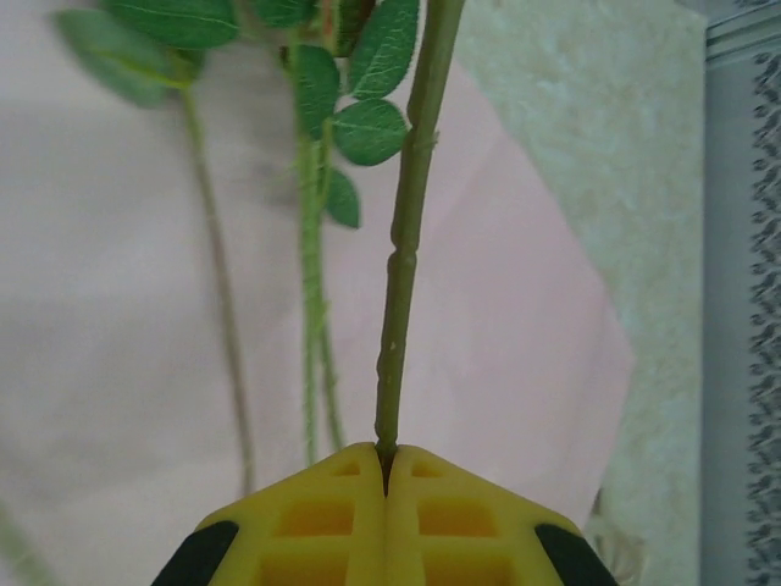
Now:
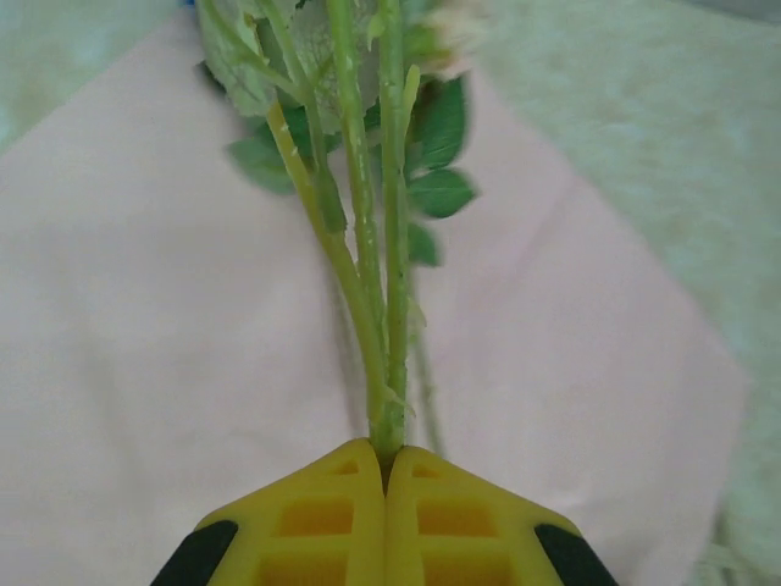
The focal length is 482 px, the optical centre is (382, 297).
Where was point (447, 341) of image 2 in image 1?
[358, 319]
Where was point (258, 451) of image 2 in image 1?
[99, 471]
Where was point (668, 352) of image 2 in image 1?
[573, 331]
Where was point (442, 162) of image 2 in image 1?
[373, 91]
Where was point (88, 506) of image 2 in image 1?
out of view
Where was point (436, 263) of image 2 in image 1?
[351, 224]
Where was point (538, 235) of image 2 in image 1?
[465, 198]
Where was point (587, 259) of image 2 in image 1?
[510, 230]
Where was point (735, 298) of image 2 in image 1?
[630, 278]
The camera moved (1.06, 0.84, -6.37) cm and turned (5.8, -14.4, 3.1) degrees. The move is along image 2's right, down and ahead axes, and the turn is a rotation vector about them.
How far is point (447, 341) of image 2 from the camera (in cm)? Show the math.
Same point in image 1: (358, 319)
Lens distortion: small
With the camera's turn undone = (358, 319) rotated by (-5.8, 14.4, -3.1) degrees = (484, 367)
Parallax in x = 484 - 447 = 37 px
Pixels from centre = 484 - 382 = 102 px
Depth = (focal length * move right - pixels from centre * move ahead) / parallax = (482 * 1.06 - 102 * (-6.37)) / 37 = (510.92 - (-649.74)) / 37 = 1160.66 / 37 = 31.4 cm
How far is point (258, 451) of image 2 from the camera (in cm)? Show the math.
Same point in image 1: (99, 471)
Lens distortion: small
With the camera's turn undone = (99, 471) rotated by (-5.8, 14.4, -3.1) degrees = (246, 518)
Parallax in y = 518 - 451 = 67 px
Pixels from centre = 518 - 297 = 221 px
Depth = (focal length * move down - pixels from centre * move ahead) / parallax = (482 * 0.84 - 221 * (-6.37)) / 67 = (404.88 - (-1407.77)) / 67 = 1812.65 / 67 = 27.1 cm
